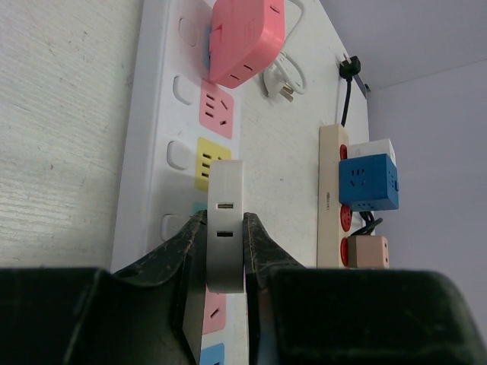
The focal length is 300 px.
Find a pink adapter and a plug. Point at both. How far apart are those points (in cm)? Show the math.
Pink adapter: at (247, 36), depth ≈ 17.2 cm
Plug: at (351, 66), depth ≈ 54.4 cm
Offset across the image ≈ 24.1 cm
Depth offset = 54.4 − 17.2 = 37.2 cm
Straight-line distance = √(offset across the image² + depth offset²) = √(24.1² + 37.2²) = 44.3 cm
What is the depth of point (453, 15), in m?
0.548
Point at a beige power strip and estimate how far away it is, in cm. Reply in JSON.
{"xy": [333, 137], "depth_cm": 42.5}
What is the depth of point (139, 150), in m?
0.164
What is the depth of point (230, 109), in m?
0.218
